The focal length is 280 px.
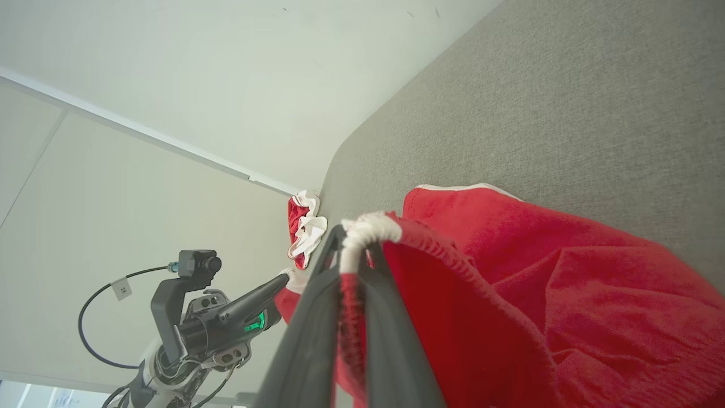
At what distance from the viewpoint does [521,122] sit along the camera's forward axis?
222 millimetres

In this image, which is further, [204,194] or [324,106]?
[204,194]

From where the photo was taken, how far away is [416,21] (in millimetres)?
502

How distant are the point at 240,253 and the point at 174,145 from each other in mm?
476

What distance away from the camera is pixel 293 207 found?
28.02 inches

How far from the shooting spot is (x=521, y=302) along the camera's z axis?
6.45 inches

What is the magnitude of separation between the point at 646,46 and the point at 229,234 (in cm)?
122.4

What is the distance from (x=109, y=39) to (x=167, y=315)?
78.5 cm

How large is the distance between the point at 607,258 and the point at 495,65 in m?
0.229

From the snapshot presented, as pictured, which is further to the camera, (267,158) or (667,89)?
(267,158)

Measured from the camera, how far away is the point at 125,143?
36.79 inches

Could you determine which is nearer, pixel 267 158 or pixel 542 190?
pixel 542 190

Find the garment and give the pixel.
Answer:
[538, 318]

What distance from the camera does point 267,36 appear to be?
59.9cm

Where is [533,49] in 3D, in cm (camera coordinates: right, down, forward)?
(14.8, -15.3, 23.5)

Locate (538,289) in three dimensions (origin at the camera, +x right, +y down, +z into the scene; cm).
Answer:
(10.1, 3.7, 15.7)

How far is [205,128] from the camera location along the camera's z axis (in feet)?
3.131

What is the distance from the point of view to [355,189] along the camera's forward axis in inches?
20.00
